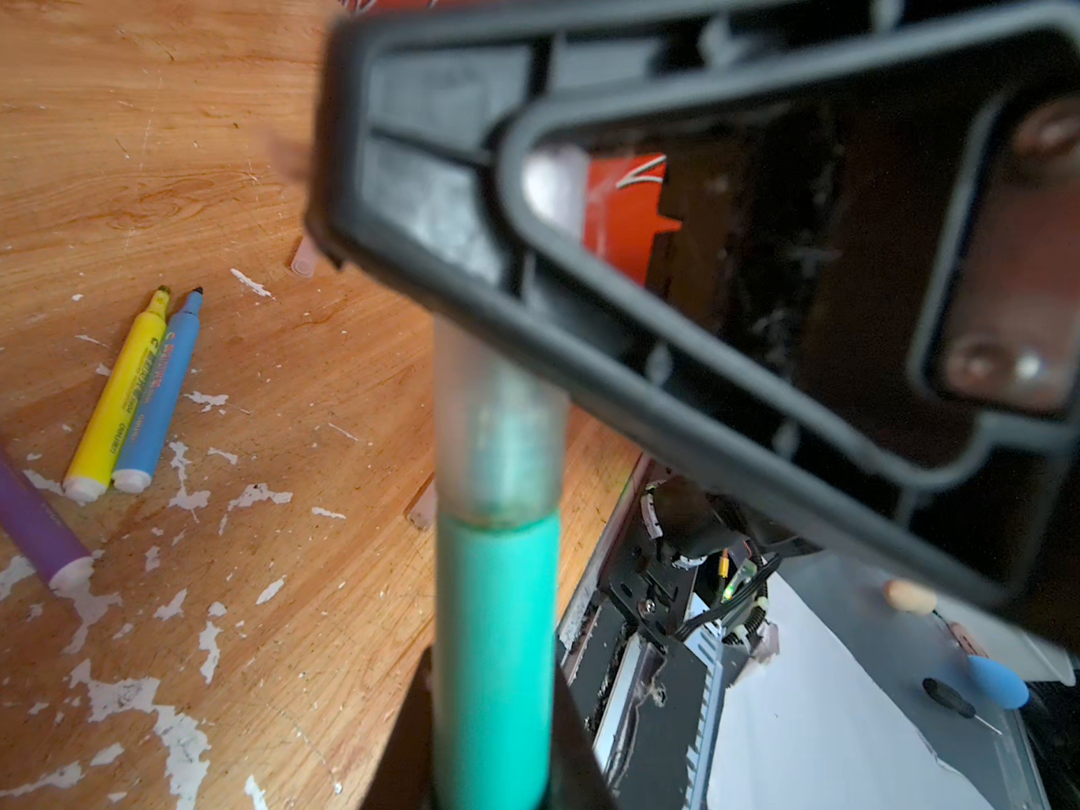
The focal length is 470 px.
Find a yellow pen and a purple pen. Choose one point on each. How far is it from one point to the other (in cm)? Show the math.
Yellow pen: pixel (111, 422), depth ≈ 22.0 cm
Purple pen: pixel (13, 500), depth ≈ 18.8 cm
Offset in the image plane ≈ 3.2 cm
Depth offset = 22.0 - 18.8 = 3.2 cm
Straight-line distance = √(offset in the image plane² + depth offset²) = √(3.2² + 3.2²) = 4.5 cm
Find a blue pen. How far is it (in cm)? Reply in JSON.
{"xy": [138, 457], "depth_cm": 21.7}
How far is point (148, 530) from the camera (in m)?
0.218
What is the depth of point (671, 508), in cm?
37.4
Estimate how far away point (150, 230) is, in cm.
29.6
